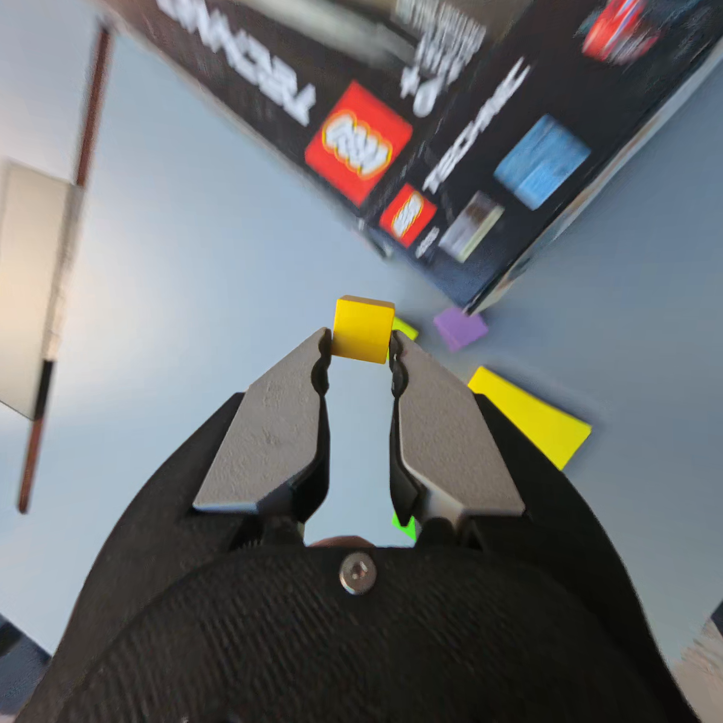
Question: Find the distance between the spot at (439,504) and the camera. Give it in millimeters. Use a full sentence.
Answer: The range from the camera to the spot at (439,504) is 65 millimeters.

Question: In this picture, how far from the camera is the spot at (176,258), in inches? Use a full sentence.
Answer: The distance between the lens and the spot at (176,258) is 10.6 inches.

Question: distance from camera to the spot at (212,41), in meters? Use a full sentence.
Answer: The spot at (212,41) is at a depth of 0.164 meters.

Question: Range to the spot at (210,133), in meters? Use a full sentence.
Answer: In camera coordinates, the spot at (210,133) has a depth of 0.250 meters.

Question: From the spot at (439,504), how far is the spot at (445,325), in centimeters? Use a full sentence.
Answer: From the spot at (439,504) to the spot at (445,325) it is 14.8 centimeters.

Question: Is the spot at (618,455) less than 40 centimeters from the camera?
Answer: Yes.

